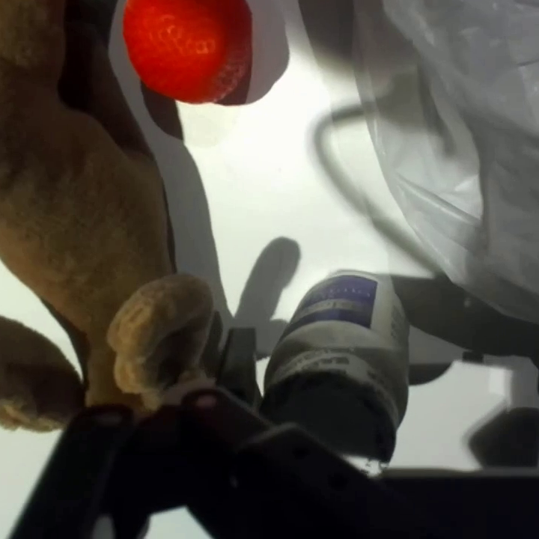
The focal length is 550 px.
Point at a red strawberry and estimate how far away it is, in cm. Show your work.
Pixel: (186, 34)
Endpoints: (128, 51), (251, 51)
Size in pixels = 251 - 128 = 123 px
True size: about 4.0 cm
Depth = focal length * true size / size in pixels = 550 * 4.0 / 123 = 17.9 cm
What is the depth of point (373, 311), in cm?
18.6
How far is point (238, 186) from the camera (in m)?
0.224
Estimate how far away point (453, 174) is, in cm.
17.5
